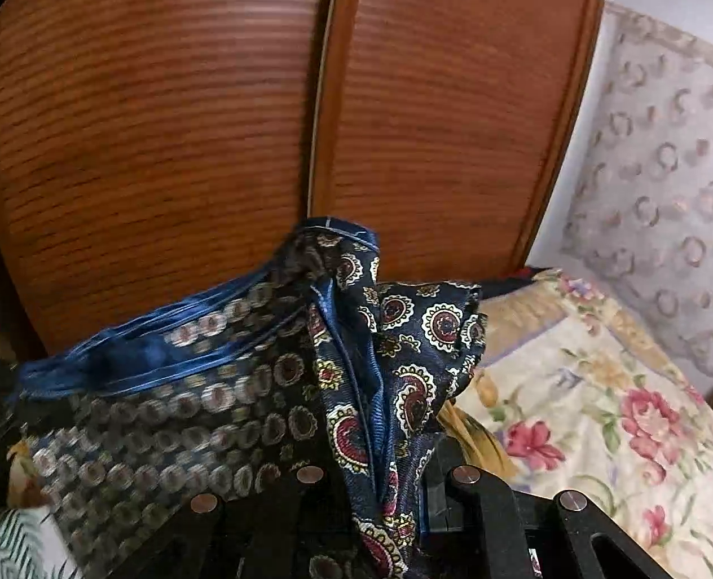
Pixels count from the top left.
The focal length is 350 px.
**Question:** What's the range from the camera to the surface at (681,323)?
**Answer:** 1165 mm

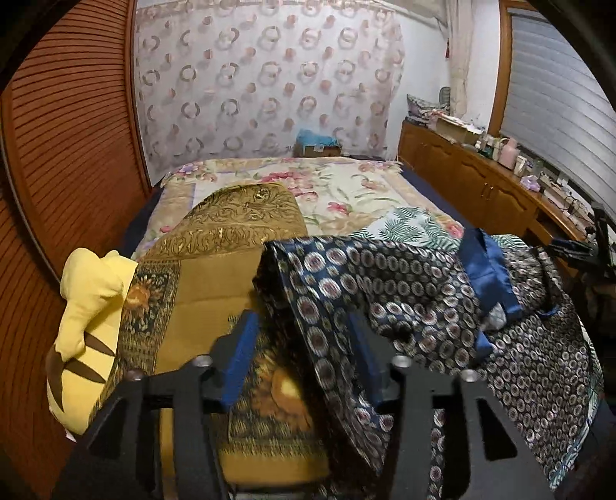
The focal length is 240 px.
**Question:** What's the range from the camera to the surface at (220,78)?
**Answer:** 1345 mm

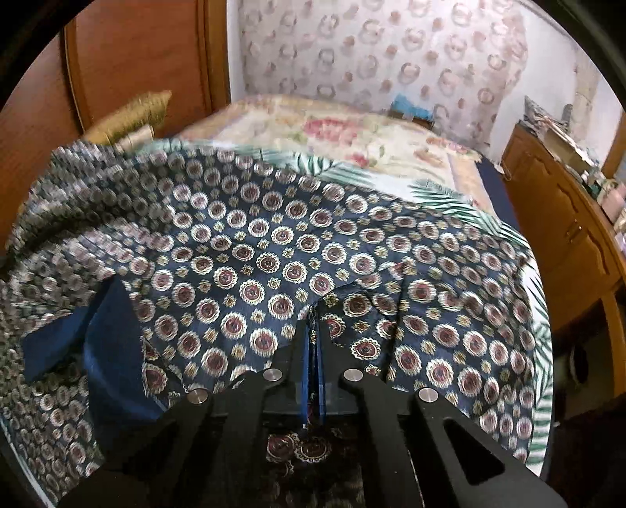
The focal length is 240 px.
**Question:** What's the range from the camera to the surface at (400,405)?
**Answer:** 67 mm

